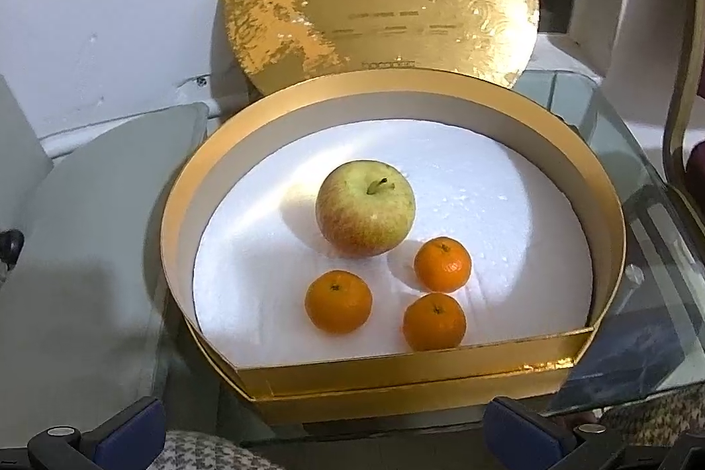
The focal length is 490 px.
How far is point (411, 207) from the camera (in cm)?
37.0
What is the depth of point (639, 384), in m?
0.35
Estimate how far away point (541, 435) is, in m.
0.10
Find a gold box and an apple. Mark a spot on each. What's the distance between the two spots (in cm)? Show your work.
Gold box: pixel (606, 242), depth ~ 35.0 cm
Apple: pixel (366, 209), depth ~ 36.0 cm
Offset across the image ~ 19.5 cm
Depth offset = 36.0 - 35.0 = 1.0 cm
Distance = sqrt(offset across the image**2 + depth offset**2) = sqrt(19.5**2 + 1.0**2) = 19.5 cm
